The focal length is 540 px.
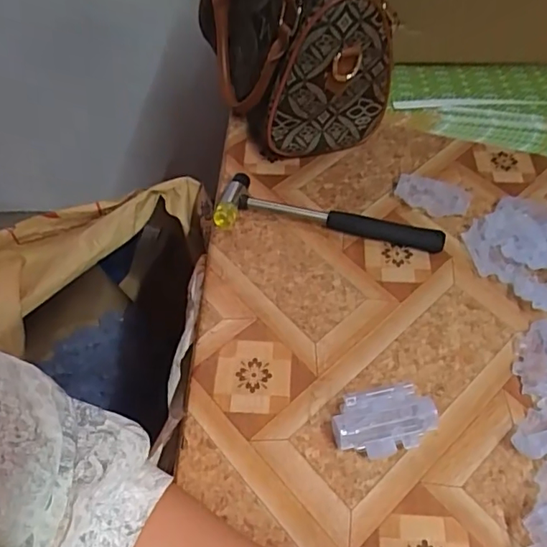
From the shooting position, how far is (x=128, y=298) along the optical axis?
1.215 metres

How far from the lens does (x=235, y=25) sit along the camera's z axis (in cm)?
63.8

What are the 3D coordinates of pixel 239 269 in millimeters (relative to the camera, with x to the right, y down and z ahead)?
(-31, -2, 489)

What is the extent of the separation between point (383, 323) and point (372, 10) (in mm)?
273

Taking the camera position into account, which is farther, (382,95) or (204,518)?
(382,95)

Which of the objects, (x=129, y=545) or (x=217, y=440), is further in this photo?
(x=217, y=440)

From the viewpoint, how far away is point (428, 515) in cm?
34.3

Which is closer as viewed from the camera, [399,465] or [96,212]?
[399,465]

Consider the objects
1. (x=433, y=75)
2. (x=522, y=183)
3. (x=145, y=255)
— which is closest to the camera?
(x=522, y=183)

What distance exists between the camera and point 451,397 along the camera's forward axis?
1.320 feet

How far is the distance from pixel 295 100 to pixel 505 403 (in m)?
0.332

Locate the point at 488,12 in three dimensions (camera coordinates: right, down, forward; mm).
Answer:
(251, -300, 671)

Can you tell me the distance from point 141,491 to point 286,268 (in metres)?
0.245

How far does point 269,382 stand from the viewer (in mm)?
410

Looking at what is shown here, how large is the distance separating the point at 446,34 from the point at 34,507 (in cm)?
67.9

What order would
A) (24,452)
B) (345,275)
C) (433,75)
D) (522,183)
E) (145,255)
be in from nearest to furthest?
(24,452) → (345,275) → (522,183) → (433,75) → (145,255)

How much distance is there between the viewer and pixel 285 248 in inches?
19.82

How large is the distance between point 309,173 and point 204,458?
0.327 metres

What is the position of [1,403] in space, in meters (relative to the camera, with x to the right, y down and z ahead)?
(-0.141, 0.068, 0.271)

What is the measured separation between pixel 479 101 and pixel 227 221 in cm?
33.7

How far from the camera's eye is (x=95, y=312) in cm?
126.6

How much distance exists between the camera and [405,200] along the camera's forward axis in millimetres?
547

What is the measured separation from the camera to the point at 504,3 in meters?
0.663
